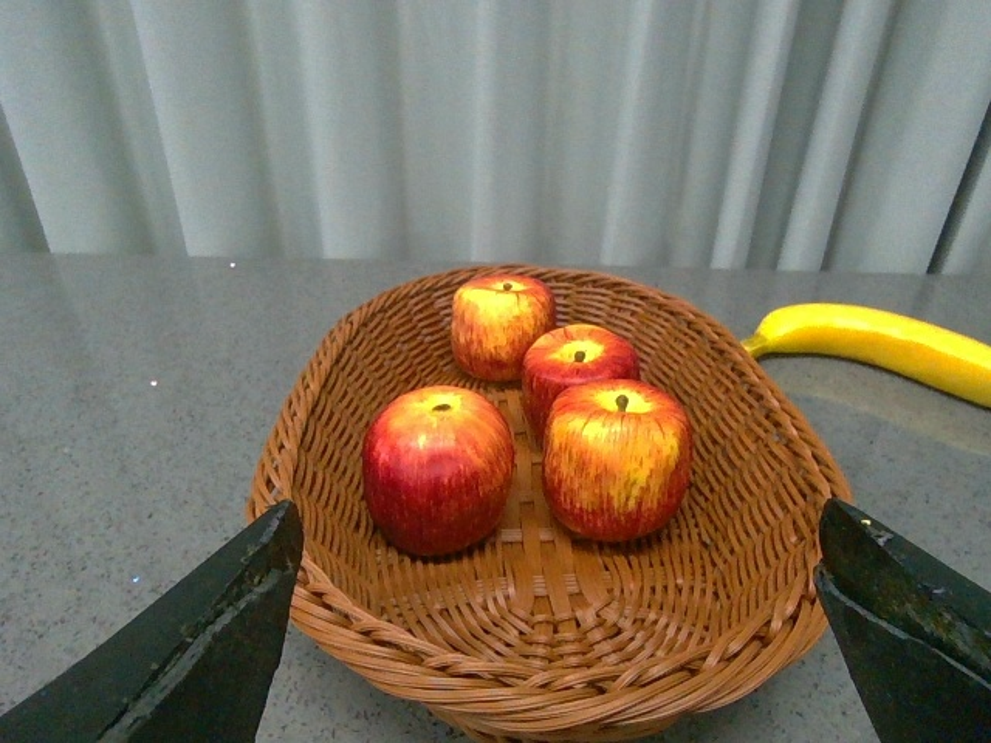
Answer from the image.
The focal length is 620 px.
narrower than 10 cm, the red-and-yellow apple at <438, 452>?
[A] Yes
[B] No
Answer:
A
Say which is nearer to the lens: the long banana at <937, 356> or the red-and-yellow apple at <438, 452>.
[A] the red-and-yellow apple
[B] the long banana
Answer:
A
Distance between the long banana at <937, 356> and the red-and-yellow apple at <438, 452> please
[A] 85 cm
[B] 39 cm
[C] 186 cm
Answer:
B
